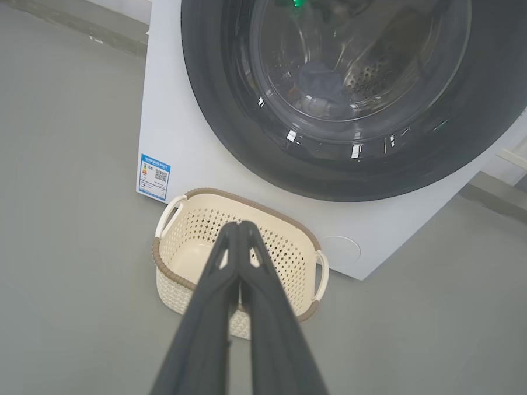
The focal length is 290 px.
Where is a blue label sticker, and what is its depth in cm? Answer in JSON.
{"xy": [155, 169], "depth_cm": 59.3}
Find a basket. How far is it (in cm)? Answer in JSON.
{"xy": [209, 207], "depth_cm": 57.3}
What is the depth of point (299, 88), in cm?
47.1
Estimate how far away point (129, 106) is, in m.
0.885
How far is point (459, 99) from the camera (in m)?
0.365
